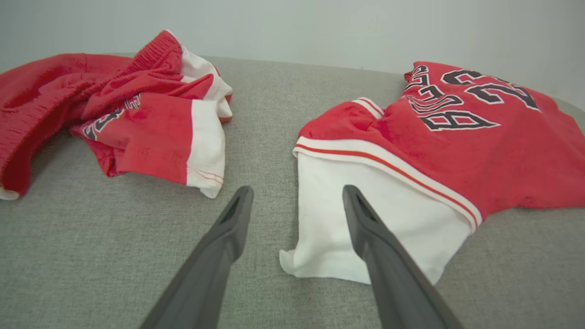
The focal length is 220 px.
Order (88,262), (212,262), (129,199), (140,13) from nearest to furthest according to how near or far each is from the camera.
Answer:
(212,262) → (88,262) → (129,199) → (140,13)

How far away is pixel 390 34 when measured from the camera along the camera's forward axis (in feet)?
1.95

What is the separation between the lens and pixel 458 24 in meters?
0.59

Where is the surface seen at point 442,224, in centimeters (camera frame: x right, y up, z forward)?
(10.3, -4.5, 15.2)

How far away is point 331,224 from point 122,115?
163 mm

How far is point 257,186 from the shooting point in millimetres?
171

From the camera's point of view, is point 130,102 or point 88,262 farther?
point 130,102

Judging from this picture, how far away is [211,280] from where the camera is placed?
0.207ft

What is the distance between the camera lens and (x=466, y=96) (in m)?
0.22

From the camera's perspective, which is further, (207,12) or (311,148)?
(207,12)

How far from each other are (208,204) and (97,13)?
629mm

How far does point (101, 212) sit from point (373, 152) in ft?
0.64

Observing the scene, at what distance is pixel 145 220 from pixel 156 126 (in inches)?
2.50

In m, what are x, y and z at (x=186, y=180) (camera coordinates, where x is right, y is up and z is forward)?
(-0.064, -0.013, 0.135)

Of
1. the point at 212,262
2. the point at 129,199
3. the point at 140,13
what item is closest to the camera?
the point at 212,262

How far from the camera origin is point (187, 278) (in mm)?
60

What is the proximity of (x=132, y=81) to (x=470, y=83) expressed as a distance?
328 millimetres

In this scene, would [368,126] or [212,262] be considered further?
[368,126]

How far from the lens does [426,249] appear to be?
14.5 cm

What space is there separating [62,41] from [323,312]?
0.80m

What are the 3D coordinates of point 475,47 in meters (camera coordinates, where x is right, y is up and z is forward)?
(0.546, 0.332, 0.638)

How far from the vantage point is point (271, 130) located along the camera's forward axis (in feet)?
0.71

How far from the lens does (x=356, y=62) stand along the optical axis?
646 mm
